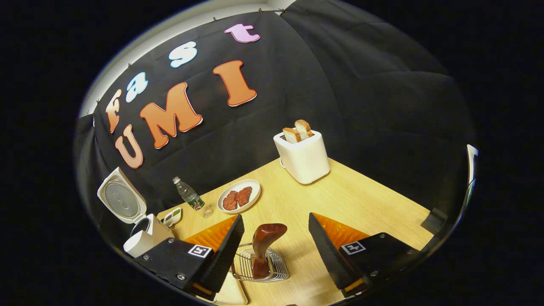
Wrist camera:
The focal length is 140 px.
How far does the point at x=325, y=191 lie from the point of view of this shot, in cm?
Answer:
about 36.4 cm
hey which is further back, the point at x=215, y=102 or the point at x=308, y=193
Answer:
the point at x=215, y=102
How far is the point at x=201, y=234 from where the picture was taken, in cm?
Answer:
about 8.7 cm
